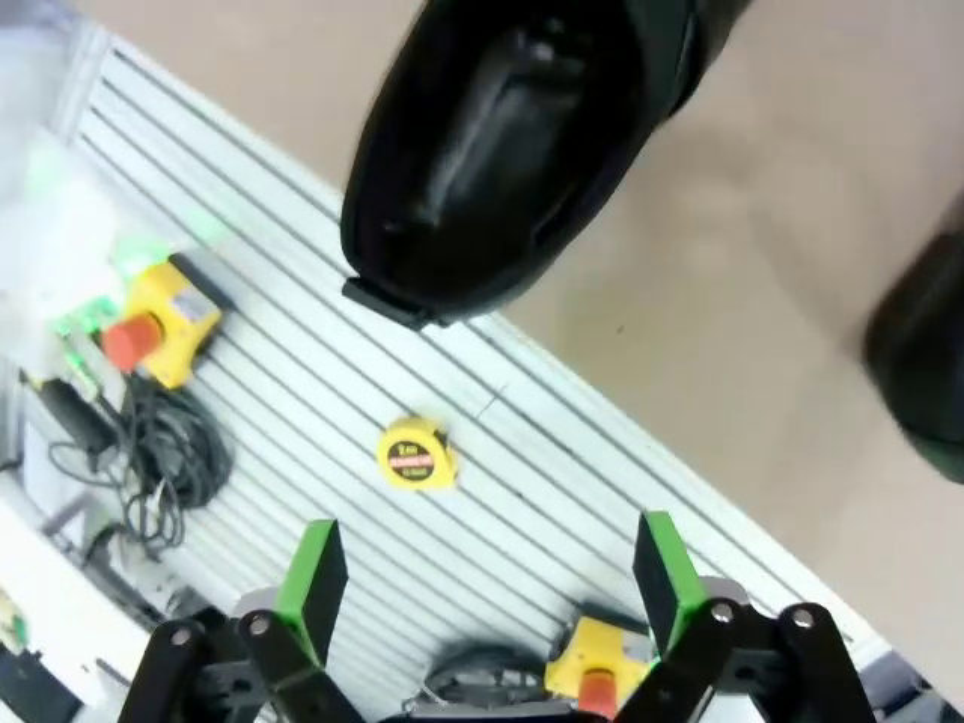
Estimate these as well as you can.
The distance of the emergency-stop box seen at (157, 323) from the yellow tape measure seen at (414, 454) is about 24 centimetres.
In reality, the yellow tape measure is 6 centimetres wide.
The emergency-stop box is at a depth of 38 centimetres.
